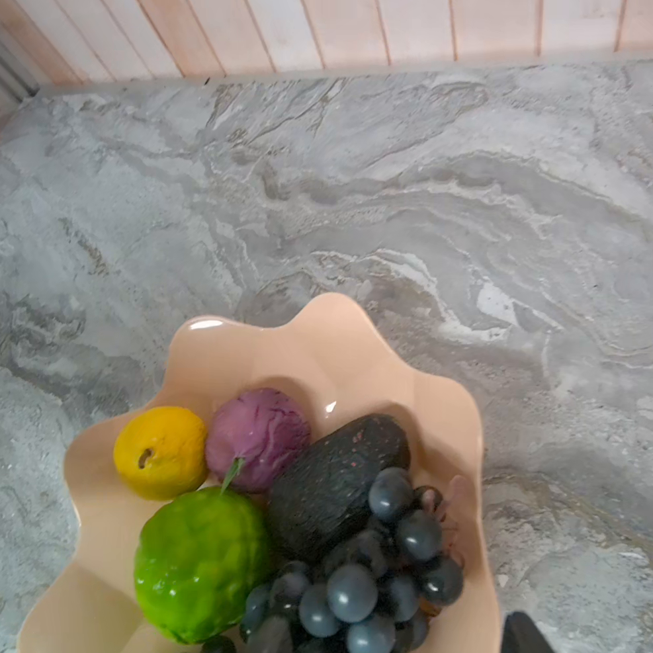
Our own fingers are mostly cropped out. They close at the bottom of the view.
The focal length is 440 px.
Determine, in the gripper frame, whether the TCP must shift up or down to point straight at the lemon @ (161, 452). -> Move down.
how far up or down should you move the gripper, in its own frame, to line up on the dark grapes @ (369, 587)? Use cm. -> Shift 4.5 centimeters down.
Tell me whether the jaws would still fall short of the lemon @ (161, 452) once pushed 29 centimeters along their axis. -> No
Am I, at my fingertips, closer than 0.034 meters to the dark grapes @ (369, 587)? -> No
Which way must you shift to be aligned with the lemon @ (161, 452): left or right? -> It's left for the lemon @ (161, 452).
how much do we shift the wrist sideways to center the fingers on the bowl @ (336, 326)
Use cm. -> My estimate is 2.9 centimeters to the left.
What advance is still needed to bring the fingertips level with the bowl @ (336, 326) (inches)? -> 7.2 inches forward.
